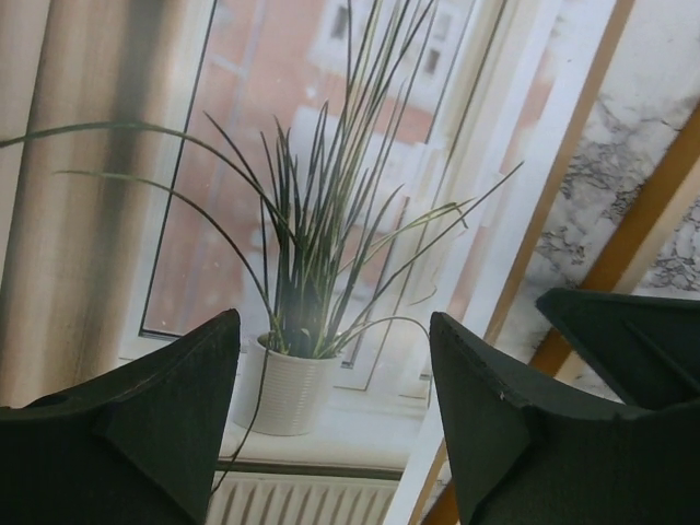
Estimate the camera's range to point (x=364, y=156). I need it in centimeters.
19.0 cm
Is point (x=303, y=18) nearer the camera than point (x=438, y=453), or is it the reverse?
Point (x=303, y=18)
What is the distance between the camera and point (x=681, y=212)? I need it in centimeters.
23.9 cm
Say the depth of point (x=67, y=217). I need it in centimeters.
16.2 cm
